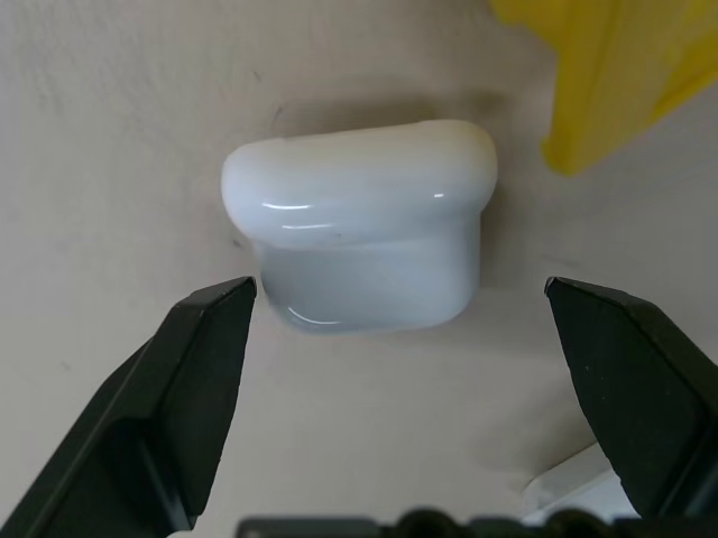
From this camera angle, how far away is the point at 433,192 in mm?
73

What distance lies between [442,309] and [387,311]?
1.2cm

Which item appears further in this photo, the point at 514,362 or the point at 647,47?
the point at 514,362

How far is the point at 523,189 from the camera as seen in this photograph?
9.7 cm

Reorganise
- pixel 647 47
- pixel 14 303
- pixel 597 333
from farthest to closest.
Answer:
pixel 14 303 > pixel 597 333 > pixel 647 47

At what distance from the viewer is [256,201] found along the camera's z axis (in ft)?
0.24

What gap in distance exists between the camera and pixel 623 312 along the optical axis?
75mm

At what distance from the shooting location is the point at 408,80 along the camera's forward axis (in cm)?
8.7

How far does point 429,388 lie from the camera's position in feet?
0.41

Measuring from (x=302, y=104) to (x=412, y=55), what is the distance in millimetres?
24

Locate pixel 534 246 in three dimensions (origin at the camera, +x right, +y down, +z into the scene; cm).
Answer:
(4.1, -0.6, 10.3)

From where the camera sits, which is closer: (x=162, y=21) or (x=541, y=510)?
(x=162, y=21)

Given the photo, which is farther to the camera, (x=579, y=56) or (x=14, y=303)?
(x=14, y=303)

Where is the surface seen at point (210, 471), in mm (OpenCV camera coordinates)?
(-26, 35, 75)

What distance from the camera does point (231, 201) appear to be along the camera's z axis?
77mm

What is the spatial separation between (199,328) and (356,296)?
1.36 inches

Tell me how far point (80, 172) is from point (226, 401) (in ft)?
0.20

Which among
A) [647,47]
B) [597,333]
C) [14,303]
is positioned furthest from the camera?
[14,303]

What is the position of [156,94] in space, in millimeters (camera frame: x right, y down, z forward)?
(-42, -36, 89)

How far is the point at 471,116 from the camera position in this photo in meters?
0.09

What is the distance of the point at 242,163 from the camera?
0.08 meters

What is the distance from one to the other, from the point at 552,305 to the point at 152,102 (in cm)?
9.4
